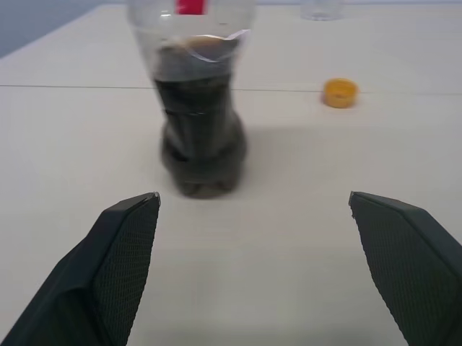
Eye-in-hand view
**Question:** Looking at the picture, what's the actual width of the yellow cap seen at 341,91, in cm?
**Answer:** 3 centimetres

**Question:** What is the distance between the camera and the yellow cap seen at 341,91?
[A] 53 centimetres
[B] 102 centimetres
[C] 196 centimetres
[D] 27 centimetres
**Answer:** D

